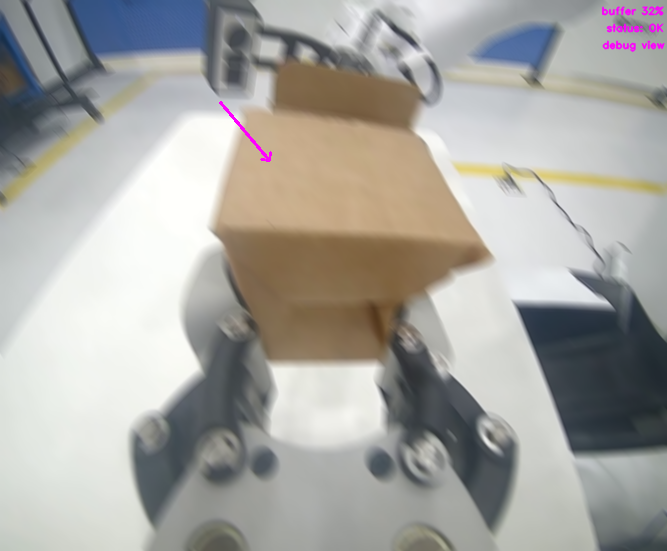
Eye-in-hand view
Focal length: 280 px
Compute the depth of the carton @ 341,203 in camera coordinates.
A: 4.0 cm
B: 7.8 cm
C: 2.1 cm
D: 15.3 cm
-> B
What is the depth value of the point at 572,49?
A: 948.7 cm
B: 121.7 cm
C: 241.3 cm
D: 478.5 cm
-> C
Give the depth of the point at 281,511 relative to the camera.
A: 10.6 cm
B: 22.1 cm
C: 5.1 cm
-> C
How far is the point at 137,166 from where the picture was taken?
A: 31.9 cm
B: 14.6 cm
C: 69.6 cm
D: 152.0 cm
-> D
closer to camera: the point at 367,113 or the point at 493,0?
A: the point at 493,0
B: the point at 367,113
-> B
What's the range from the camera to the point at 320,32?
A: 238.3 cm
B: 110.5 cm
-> A
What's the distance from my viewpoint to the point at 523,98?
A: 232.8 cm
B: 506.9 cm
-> A
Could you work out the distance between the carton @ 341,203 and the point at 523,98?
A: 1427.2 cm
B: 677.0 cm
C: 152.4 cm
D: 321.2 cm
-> D
